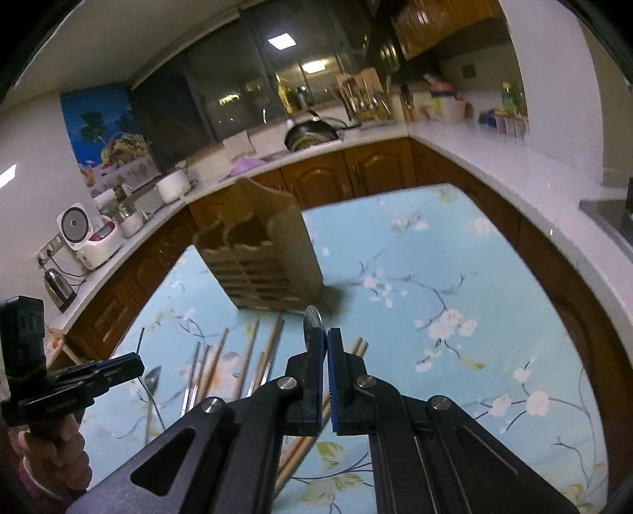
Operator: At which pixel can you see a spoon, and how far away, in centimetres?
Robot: 311,318, 13.8 cm
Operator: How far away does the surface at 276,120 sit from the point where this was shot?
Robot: ~148.1 cm
